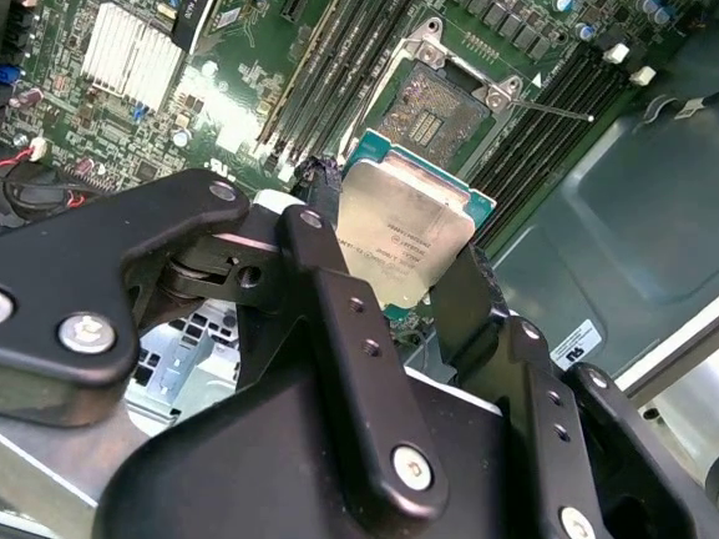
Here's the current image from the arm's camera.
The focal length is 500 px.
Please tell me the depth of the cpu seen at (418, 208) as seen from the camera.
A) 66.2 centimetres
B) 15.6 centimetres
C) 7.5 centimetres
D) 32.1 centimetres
B)
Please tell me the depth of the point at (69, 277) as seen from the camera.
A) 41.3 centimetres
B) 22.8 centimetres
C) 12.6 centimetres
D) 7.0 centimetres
D)
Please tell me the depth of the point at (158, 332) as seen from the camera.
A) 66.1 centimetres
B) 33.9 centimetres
B)
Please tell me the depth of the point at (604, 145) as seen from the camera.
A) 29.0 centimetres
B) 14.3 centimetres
A)
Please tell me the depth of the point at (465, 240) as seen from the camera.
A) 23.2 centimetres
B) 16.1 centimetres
B)
